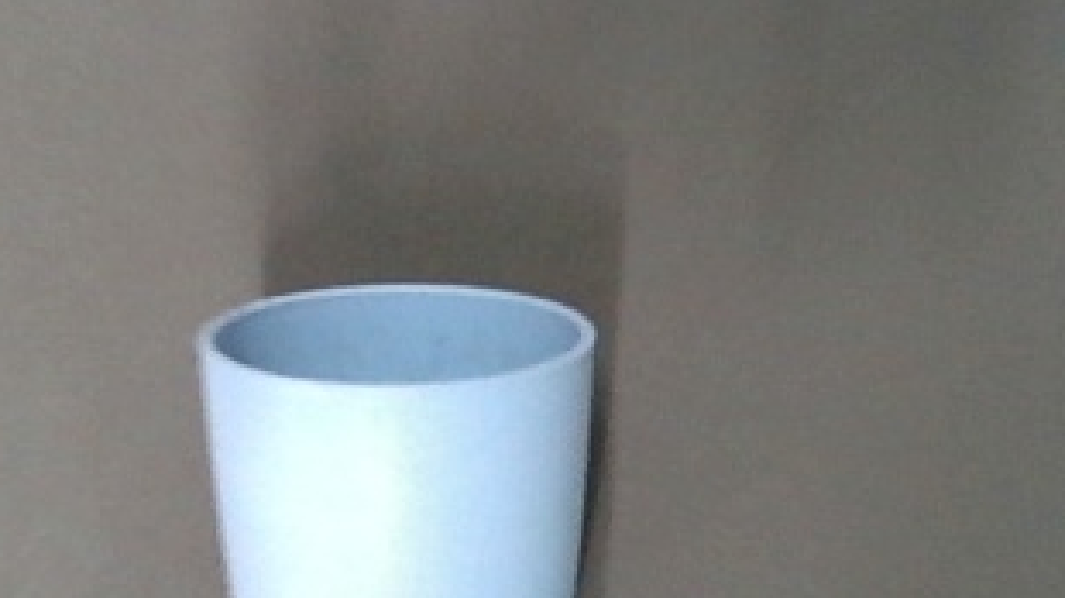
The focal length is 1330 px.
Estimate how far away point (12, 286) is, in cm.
29.6
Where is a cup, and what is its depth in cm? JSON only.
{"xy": [393, 427], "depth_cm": 24.2}
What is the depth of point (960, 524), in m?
0.319
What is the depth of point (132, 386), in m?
0.300
